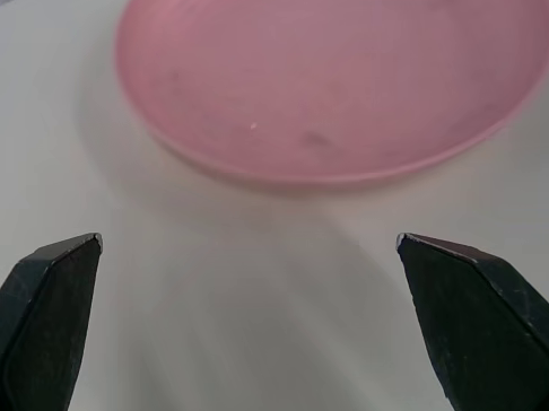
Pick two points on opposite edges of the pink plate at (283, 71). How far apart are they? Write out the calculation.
Physical size ≈ 18.7 cm
Edge pixels: (118, 71), (546, 71)
Size in the image = 546 − 118 = 428 px
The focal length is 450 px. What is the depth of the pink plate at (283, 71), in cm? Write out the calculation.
Distance from the camera = focal length × physical size ÷ size in the image = 450 × 18.7 ÷ 428 = 19.7 cm
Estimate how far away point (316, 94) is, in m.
0.204
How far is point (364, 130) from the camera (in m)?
0.188
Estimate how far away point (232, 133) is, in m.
0.199
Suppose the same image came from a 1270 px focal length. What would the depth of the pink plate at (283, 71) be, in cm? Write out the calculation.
Distance from the camera = focal length × physical size ÷ size in the image = 1270 × 18.7 ÷ 428 = 55.5 cm
